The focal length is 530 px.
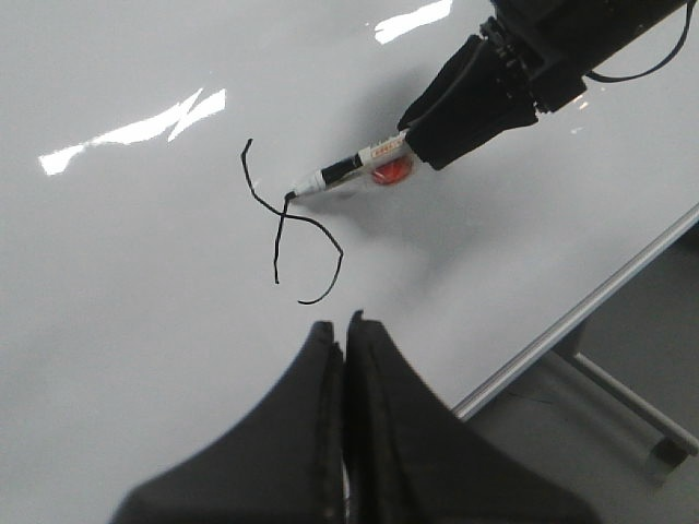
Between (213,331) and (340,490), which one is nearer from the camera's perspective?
(340,490)

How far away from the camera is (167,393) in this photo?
1.072 ft

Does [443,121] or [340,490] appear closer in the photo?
[340,490]

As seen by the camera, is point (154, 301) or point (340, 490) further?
point (154, 301)

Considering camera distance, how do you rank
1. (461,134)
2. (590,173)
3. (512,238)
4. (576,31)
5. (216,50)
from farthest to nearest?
(590,173)
(512,238)
(216,50)
(461,134)
(576,31)

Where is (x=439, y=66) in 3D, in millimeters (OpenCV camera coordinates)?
(68, -132, 412)

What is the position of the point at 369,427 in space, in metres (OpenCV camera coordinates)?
(0.003, 0.029, 0.082)

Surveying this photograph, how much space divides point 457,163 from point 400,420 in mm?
365

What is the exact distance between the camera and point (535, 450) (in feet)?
3.998

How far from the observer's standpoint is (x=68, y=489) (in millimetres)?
302

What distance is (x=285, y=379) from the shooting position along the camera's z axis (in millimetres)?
96

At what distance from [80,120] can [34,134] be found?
0.078 ft

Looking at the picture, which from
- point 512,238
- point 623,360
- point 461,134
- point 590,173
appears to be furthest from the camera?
point 623,360

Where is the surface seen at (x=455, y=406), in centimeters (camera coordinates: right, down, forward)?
(8.8, 14.0, 44.7)

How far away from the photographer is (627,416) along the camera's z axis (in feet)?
4.169

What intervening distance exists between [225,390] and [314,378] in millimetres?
269

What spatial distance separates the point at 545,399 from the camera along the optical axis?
131.0 cm

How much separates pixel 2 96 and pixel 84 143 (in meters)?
0.043

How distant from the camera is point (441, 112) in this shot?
1.001ft

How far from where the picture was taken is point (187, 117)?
32.4 centimetres

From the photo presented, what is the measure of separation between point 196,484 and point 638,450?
1402mm

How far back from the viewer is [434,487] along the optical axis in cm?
6.1

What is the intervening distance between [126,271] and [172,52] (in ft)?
0.429
